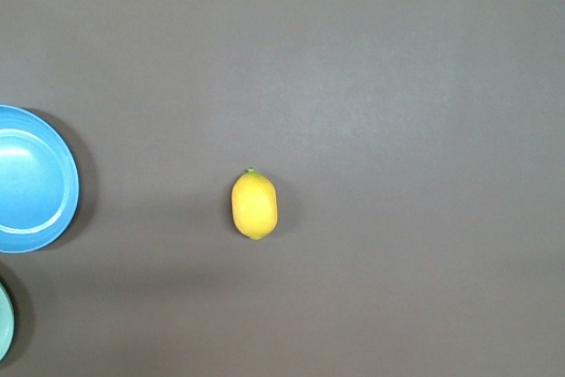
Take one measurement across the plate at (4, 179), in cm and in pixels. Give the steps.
Real size ≈ 19.4 cm
Edge pixels: (4, 105), (4, 252)
Apparent size = 252 - 105 = 147 px
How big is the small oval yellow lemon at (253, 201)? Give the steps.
Real size ≈ 9.2 cm
Edge pixels: (251, 168), (257, 239)
Apparent size = √((257 - 251)² + (239 - 168)²) = 71 px
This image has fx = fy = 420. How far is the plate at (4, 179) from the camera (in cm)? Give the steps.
Depth = focal length · real size / apparent size = 420 · 19.4 / 147 = 55.4 cm
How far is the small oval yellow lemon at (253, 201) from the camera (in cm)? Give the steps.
Depth = focal length · real size / apparent size = 420 · 9.2 / 71 = 54.4 cm
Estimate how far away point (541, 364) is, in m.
0.616
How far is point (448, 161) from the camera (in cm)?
55.8
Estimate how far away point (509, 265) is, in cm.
58.6
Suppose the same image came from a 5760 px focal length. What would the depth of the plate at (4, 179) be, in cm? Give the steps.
Depth = focal length · real size / apparent size = 5760 · 19.4 / 147 = 760.2 cm
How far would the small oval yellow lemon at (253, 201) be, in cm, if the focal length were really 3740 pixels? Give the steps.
Depth = focal length · real size / apparent size = 3740 · 9.2 / 71 = 484.6 cm
